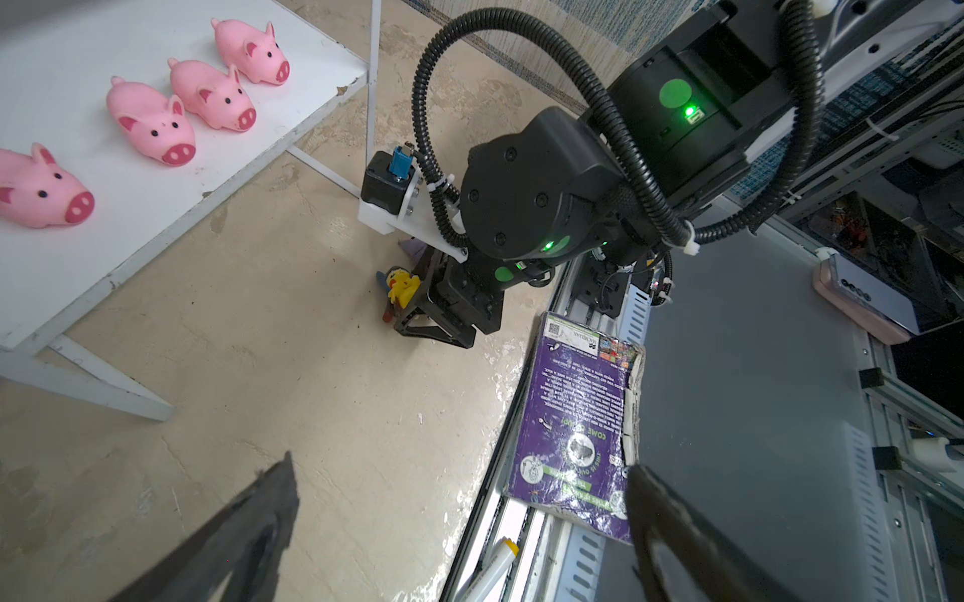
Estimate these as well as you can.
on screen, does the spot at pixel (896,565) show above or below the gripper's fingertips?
The spot at pixel (896,565) appears below the gripper's fingertips in the camera image.

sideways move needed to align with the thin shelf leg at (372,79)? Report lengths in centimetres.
Measured sideways from the fingers, the position of the thin shelf leg at (372,79) is 7.4 cm left.

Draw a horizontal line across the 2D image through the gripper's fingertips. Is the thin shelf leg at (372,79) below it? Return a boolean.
False.

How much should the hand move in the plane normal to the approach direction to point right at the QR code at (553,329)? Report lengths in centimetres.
Aligning the claw with the QR code at (553,329) in gripper coordinates takes 11.3 cm right and 13.3 cm down.

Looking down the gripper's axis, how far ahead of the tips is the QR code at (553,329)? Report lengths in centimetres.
Counting only the direction the gripper points, the QR code at (553,329) is ahead of the jaw tips by 27.9 cm.

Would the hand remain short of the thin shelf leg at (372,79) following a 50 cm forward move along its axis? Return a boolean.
False

